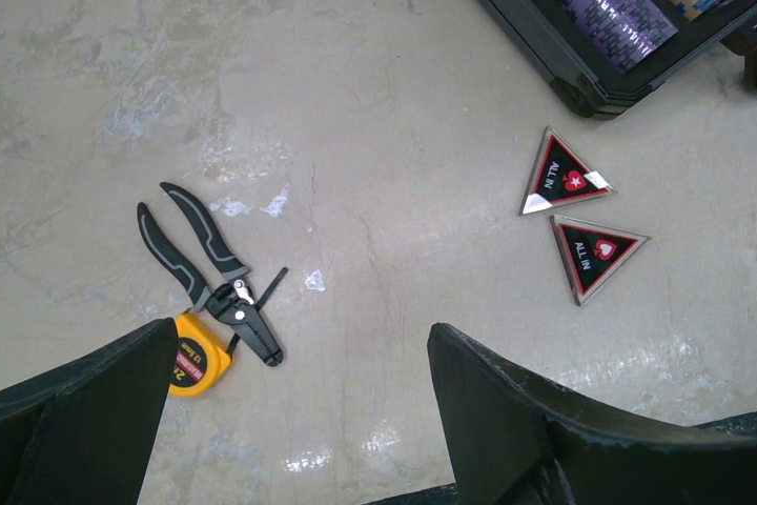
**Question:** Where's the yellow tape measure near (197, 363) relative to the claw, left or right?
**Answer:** left

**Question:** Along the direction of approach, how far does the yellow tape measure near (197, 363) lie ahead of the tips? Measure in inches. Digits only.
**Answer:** 3.7

